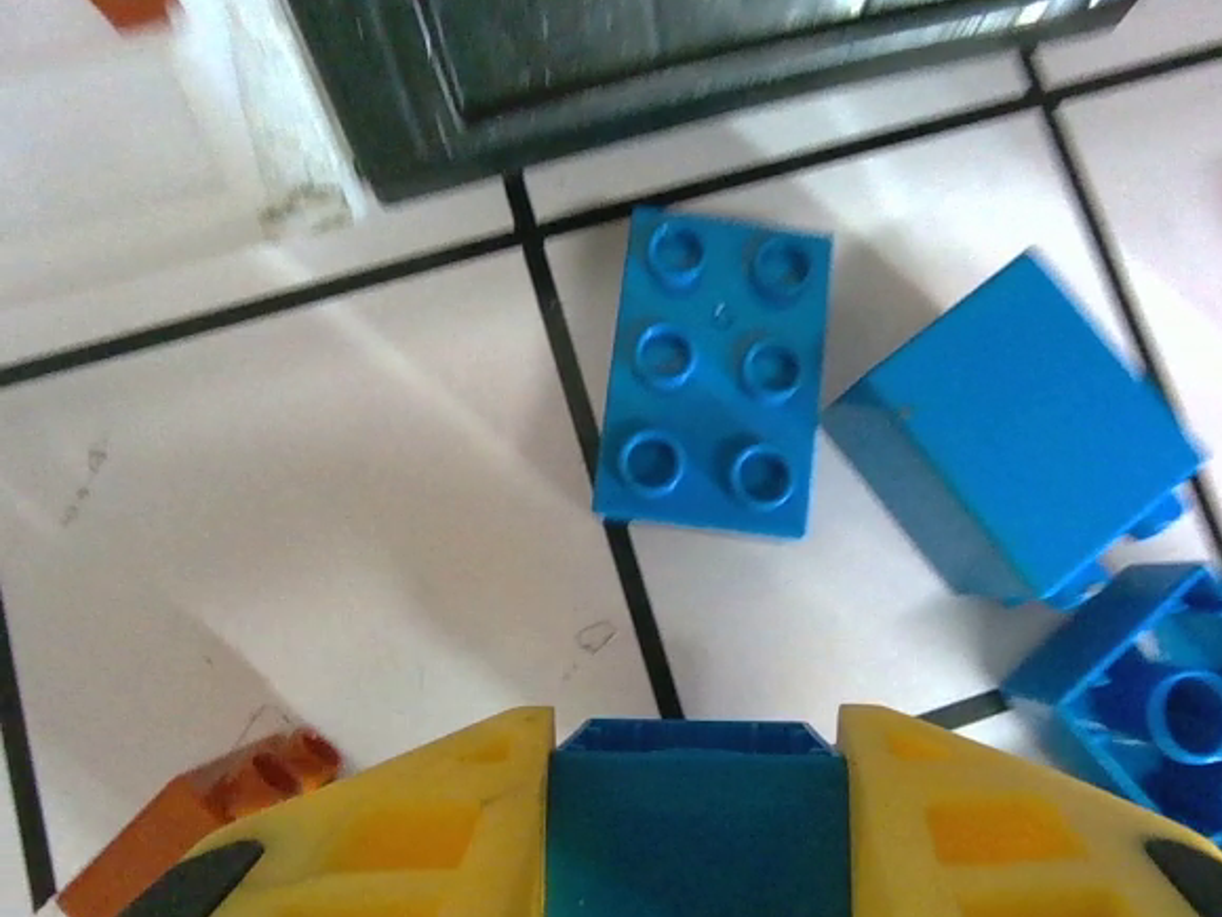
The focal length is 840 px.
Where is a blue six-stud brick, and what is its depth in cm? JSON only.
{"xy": [715, 372], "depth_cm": 12.4}
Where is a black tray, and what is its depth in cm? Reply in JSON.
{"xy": [738, 47], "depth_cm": 11.8}
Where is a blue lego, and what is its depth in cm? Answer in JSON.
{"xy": [685, 856], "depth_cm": 8.0}
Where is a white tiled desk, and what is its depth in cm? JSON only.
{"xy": [319, 532], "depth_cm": 13.7}
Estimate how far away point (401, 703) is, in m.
0.134
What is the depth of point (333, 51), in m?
0.102
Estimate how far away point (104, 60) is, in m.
0.100
